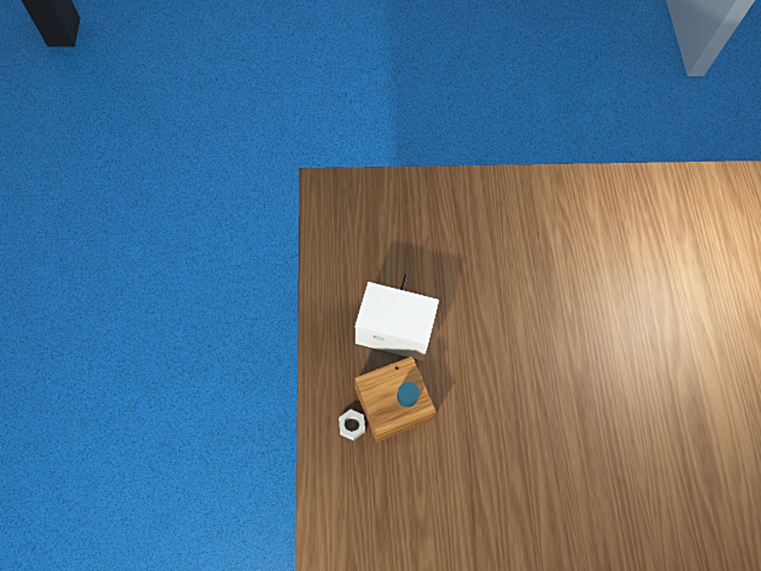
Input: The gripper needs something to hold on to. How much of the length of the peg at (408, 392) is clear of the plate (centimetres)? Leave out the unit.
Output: 2.8
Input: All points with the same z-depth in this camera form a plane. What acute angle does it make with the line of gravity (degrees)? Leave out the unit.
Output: 66
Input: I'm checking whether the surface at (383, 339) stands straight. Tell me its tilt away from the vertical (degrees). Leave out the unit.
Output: 1
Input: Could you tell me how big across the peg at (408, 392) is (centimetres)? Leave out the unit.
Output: 3.2
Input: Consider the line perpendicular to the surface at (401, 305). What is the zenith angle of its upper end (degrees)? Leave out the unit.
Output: 0
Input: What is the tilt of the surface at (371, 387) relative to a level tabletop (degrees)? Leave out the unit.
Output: 0
